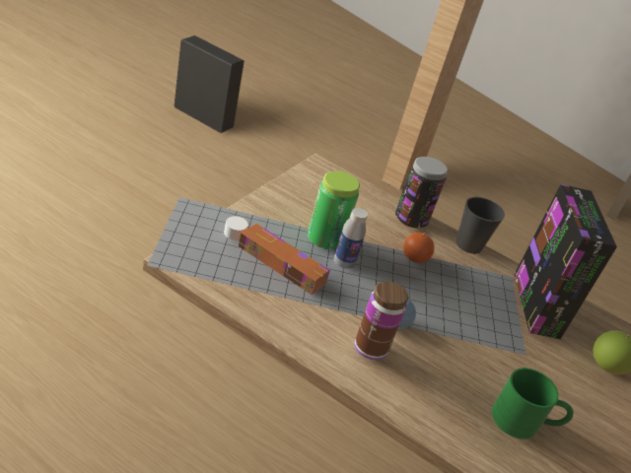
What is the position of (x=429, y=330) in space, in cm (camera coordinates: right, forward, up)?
(20.5, 127.7, -16.9)

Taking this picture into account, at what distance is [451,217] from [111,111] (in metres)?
1.402

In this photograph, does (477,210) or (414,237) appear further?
(477,210)

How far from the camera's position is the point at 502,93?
366.9 cm

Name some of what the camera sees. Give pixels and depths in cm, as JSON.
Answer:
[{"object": "box", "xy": [563, 261], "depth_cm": 124.9}]

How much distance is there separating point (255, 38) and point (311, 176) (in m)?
2.294

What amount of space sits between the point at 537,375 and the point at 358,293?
34.9cm

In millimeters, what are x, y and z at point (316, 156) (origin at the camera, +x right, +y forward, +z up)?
(3, 1666, 188)

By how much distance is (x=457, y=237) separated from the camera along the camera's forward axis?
1.499 meters

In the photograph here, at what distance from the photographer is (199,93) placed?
9.322ft

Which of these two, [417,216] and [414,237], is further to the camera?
[417,216]

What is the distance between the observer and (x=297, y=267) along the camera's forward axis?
128.0 centimetres

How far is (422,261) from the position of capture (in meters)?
1.406

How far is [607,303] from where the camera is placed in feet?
8.333

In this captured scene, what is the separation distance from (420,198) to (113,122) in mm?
1682

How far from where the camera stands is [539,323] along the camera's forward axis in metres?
1.315

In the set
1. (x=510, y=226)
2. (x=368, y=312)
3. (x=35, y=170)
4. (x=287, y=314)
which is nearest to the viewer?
(x=368, y=312)

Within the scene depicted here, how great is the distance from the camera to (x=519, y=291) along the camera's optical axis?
1.422 meters
